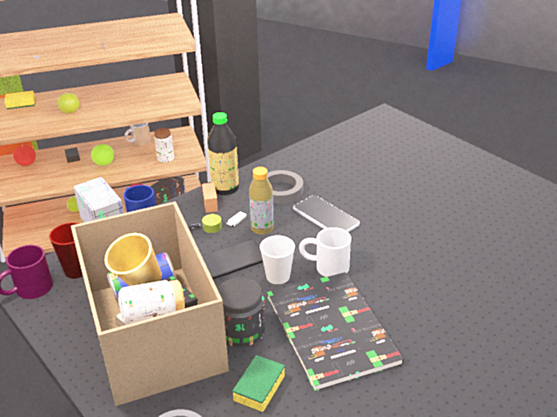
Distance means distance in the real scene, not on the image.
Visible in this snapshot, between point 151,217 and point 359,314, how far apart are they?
0.44 meters

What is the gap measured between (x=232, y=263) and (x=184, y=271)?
0.334 ft

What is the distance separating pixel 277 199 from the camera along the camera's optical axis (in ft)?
5.32

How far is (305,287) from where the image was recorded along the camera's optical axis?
1.37 m

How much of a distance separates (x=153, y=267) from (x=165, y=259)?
0.514 feet

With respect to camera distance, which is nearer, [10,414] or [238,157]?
[10,414]

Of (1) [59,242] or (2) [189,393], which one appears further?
(1) [59,242]

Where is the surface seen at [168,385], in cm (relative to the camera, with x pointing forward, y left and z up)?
(118.3, 18.8, -30.2)

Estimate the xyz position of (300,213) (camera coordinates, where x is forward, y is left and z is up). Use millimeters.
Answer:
(1588, -51, -11)

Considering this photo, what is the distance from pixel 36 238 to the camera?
2565mm

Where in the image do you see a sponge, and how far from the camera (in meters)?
[258,383], 1.163 meters

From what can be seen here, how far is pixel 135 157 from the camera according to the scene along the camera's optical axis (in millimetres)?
2573

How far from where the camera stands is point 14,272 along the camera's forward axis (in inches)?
52.76

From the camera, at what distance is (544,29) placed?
11.753 feet

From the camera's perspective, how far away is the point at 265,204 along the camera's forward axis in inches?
58.57

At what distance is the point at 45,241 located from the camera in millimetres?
2552

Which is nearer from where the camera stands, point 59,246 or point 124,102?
point 59,246

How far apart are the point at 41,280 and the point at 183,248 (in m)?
0.29

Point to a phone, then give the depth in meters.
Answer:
(232, 259), 1.454 meters
